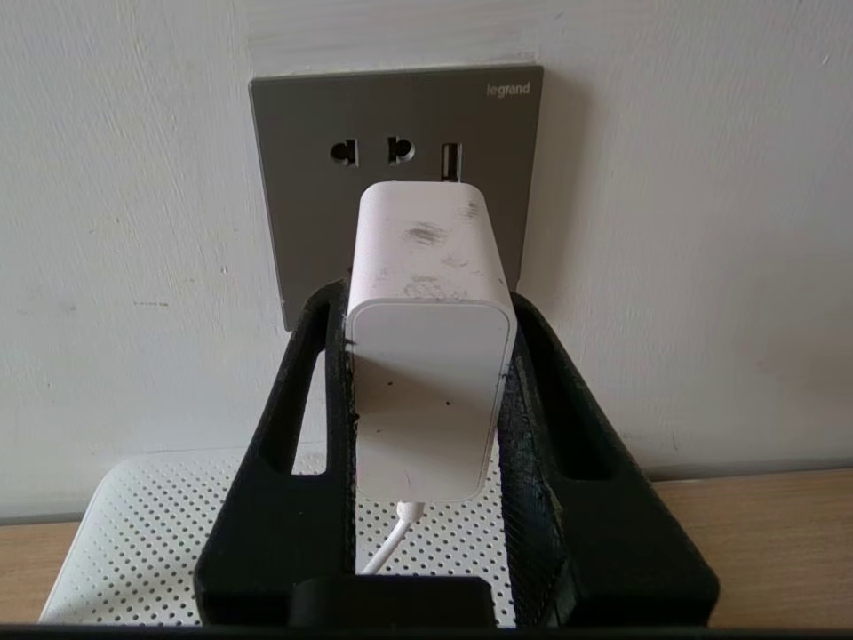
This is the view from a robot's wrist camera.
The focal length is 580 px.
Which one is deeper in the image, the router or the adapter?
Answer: The router
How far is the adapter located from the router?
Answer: 16.2 centimetres
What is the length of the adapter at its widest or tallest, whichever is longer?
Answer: 7.1 centimetres
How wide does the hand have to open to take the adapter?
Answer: 2.9 centimetres
